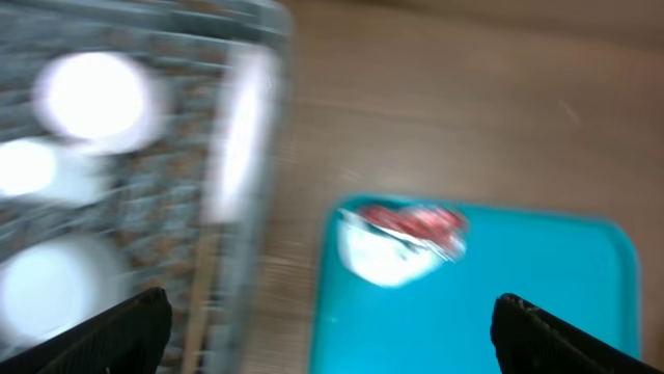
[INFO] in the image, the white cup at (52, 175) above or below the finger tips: above
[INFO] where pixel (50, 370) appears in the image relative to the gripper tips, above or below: below
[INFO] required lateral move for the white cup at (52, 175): left
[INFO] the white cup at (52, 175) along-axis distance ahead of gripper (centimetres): 24
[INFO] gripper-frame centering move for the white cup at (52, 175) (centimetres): left: 29, down: 7
